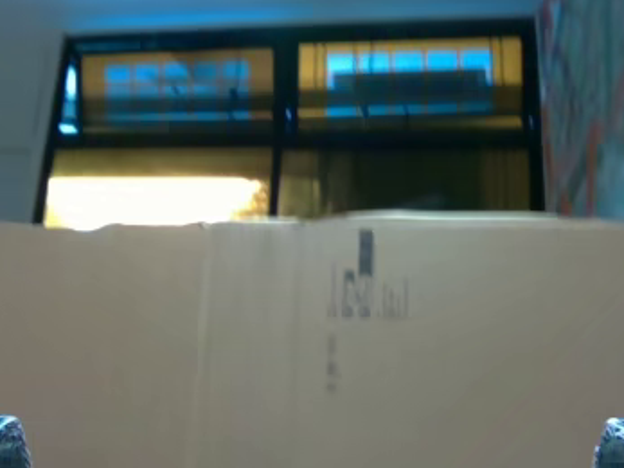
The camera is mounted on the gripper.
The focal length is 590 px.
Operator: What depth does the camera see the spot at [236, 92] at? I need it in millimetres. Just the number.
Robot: 2956
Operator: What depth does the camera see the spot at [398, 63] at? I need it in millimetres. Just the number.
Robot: 2832
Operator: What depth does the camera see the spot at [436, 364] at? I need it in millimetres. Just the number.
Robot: 772
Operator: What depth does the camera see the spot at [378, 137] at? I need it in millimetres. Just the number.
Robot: 2783
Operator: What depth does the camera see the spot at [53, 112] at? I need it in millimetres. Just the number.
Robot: 2991
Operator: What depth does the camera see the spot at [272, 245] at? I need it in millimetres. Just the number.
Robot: 855
